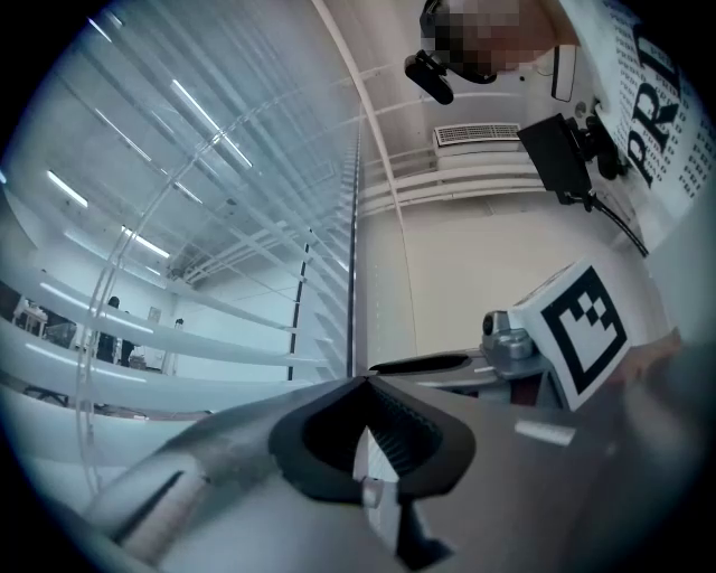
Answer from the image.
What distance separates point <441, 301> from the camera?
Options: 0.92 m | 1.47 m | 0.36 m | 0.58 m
1.47 m

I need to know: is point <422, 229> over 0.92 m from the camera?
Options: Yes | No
Yes

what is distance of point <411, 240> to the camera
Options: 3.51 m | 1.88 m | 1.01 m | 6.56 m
1.88 m

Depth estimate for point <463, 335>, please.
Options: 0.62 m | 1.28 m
1.28 m

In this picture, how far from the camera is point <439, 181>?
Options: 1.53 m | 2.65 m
1.53 m

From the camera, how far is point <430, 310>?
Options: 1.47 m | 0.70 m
1.47 m

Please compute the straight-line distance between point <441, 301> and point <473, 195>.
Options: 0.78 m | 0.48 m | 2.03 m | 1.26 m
1.26 m

